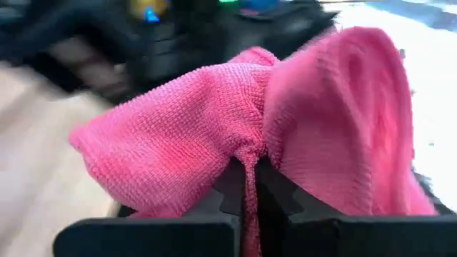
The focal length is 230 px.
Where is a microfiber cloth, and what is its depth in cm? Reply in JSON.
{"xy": [311, 109], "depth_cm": 8.9}
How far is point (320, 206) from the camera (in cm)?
6.2
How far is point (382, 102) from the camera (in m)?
0.095
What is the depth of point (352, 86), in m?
0.092
